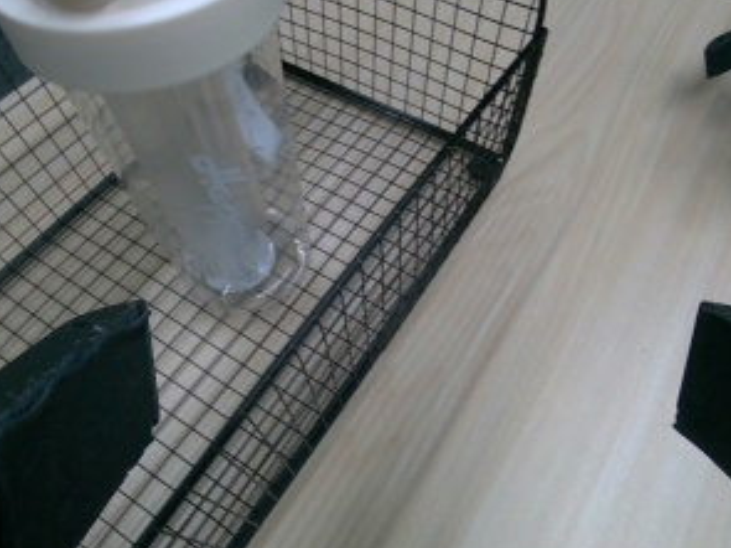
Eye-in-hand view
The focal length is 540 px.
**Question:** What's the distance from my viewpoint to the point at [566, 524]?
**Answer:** The z-distance from the camera to the point at [566, 524] is 24 centimetres.

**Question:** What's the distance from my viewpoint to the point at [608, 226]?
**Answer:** The z-distance from the camera to the point at [608, 226] is 32 centimetres.

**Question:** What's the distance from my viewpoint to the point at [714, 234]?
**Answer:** The z-distance from the camera to the point at [714, 234] is 32 centimetres.

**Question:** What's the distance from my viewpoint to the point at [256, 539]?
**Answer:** The z-distance from the camera to the point at [256, 539] is 24 centimetres.

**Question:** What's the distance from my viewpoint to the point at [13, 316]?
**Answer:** The z-distance from the camera to the point at [13, 316] is 30 centimetres.

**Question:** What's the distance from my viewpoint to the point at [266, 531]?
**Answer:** The z-distance from the camera to the point at [266, 531] is 25 centimetres.

